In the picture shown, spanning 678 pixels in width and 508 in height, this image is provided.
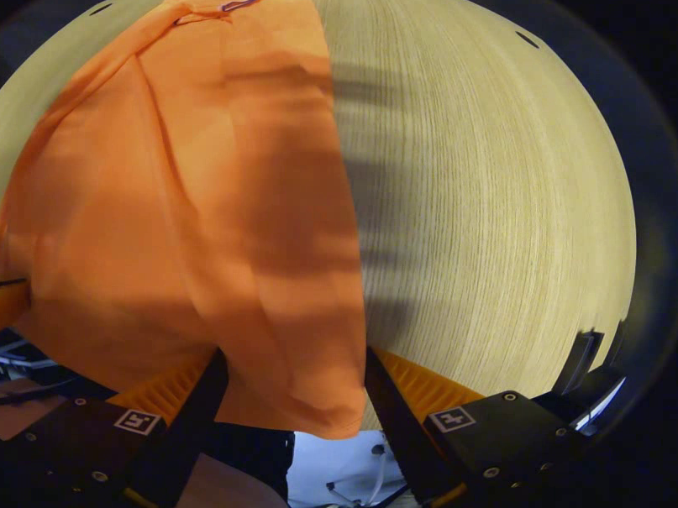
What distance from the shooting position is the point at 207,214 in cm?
12.1

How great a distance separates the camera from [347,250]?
132mm

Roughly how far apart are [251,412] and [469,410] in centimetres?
11.9

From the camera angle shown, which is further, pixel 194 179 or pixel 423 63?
pixel 423 63

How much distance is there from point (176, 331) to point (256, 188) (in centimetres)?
9.5

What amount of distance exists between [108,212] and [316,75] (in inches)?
6.23

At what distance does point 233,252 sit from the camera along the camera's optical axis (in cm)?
12.4

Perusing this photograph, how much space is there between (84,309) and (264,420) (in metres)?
0.135

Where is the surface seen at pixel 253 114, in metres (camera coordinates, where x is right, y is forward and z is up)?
(-0.043, 0.124, 0.087)

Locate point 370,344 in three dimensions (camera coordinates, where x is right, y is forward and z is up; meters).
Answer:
(0.019, 0.138, -0.055)

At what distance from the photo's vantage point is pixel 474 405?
75 millimetres

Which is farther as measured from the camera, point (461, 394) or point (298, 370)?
point (298, 370)

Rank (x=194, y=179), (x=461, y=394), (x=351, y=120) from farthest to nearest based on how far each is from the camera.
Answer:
(x=351, y=120) → (x=194, y=179) → (x=461, y=394)

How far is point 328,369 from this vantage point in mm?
126

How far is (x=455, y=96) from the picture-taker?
15.5 cm

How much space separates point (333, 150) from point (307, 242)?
0.057 meters

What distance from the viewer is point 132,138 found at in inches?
4.38

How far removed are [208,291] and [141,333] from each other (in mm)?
53

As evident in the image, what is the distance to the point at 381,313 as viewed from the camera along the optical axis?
13.9 centimetres

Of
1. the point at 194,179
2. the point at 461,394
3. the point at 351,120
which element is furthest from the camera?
the point at 351,120

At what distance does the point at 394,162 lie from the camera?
143mm

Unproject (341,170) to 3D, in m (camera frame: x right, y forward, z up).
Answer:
(0.002, 0.134, 0.049)
